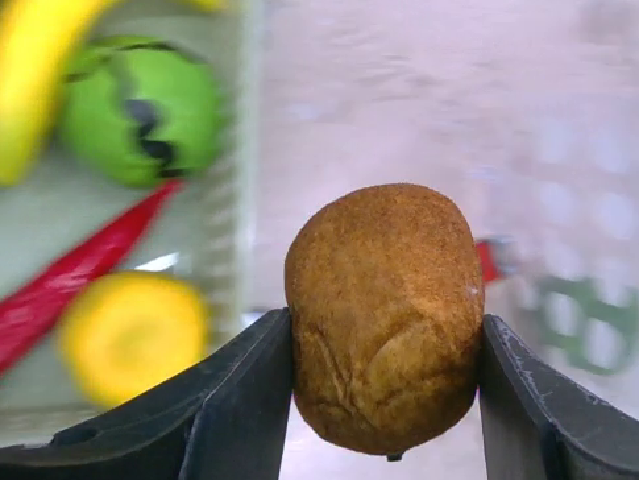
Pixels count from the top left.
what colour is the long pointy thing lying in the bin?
it's red.
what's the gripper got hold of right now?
it's holding a lumpy, rounded brown thing that looks like a potato or a toy fruit.
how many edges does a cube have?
a cube has 12 edges.
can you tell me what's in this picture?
a gripper with two dark fingers holds a rounded brown object above a pale surface, with a bin of colourful, blurry produce-like items off to the left.
How far into the scene is the spot at pixel (364, 420), counting from the camera? In millimeters, please. Tell me briefly.
122 millimetres.
How far back from the lens is the brown fruit at (385, 293)? In millimeters, please. Tell me briefly.
Somewhere near 125 millimetres.
i need the depth for the spot at pixel (252, 360)
In millimeters, please. Tell me briefly.
Its depth is about 109 millimetres.
